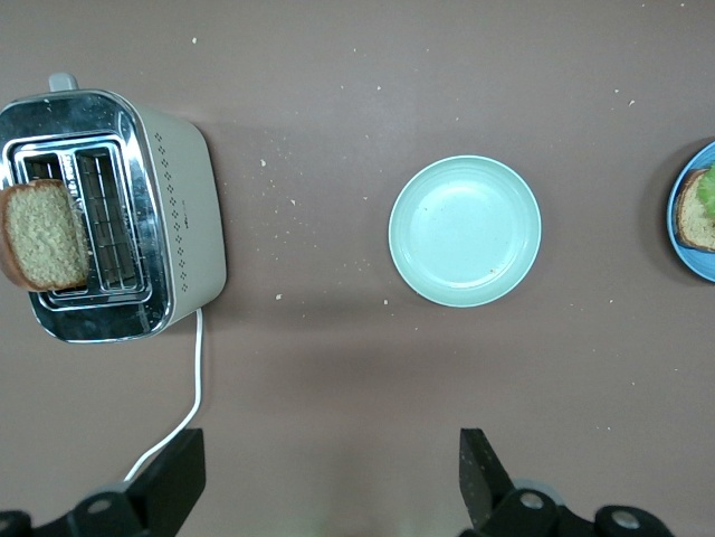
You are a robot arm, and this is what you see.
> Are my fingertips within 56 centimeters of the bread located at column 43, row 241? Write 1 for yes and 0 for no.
1
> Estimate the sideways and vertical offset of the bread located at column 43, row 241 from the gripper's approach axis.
29.2 centimeters left / 7.1 centimeters up
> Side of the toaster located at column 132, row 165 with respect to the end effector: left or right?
Left
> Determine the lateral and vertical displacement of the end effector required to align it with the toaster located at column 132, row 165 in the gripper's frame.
20.9 centimeters left / 14.3 centimeters up
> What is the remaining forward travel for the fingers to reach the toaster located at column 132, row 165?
About 26.0 centimeters
